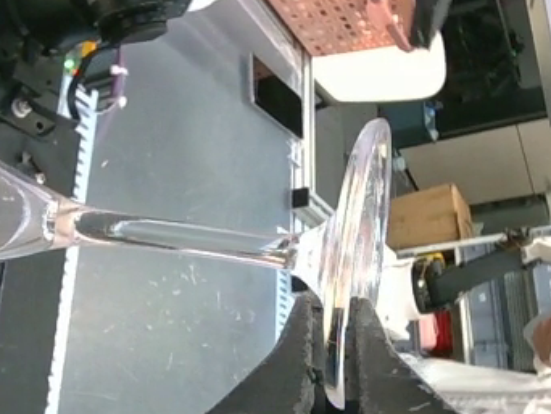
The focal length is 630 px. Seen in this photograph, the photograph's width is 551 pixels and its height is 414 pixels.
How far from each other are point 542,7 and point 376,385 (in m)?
0.829

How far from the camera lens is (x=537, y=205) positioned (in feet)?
15.075

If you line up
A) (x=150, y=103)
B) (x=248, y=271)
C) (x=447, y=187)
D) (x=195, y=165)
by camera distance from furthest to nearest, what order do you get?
(x=447, y=187), (x=248, y=271), (x=195, y=165), (x=150, y=103)

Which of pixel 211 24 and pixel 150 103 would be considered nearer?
pixel 150 103

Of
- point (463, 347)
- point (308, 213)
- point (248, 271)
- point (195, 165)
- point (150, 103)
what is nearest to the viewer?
point (150, 103)

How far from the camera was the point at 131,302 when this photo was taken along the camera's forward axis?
1.845 ft

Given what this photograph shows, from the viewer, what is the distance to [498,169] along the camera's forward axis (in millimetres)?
4385

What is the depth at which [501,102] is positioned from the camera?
13.455 ft

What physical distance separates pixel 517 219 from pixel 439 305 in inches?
153.86

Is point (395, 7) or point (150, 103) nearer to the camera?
point (150, 103)

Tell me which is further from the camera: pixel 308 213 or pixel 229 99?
pixel 308 213

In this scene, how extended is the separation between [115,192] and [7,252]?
15.99 inches

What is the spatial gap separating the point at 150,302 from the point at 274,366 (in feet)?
1.647

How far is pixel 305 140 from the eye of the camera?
3.261ft

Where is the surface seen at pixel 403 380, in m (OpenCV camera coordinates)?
(0.019, 0.026, 0.091)

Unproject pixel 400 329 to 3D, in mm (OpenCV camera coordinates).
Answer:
(223, 219, 1103)

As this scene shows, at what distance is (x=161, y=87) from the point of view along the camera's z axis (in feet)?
2.185

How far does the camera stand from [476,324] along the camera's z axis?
3.704m

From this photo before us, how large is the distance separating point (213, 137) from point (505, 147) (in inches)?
151.87

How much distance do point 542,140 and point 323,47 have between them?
352.0 centimetres

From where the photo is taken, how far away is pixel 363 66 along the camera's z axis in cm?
232.9

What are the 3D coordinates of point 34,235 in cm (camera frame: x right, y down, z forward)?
(-6.2, 0.8, 16.9)

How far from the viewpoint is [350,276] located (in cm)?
13.5
